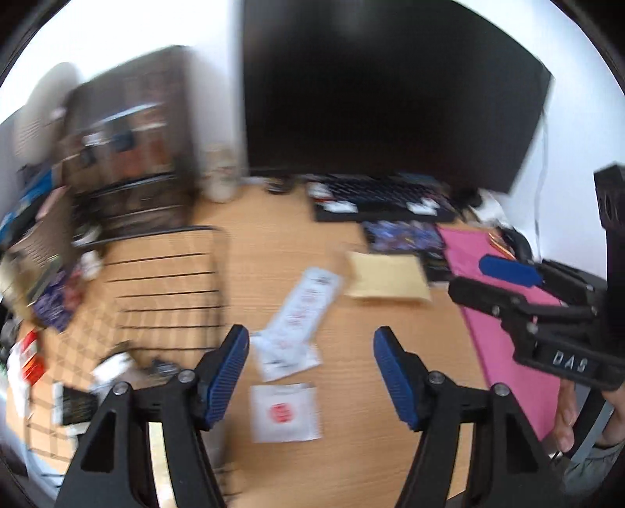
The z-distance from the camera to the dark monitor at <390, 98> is 247mm.
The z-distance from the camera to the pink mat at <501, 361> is 241mm.
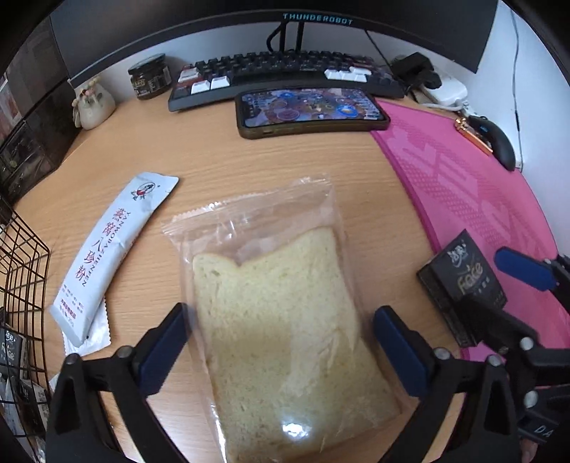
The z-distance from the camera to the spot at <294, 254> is 108mm.
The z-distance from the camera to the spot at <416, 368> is 62mm.
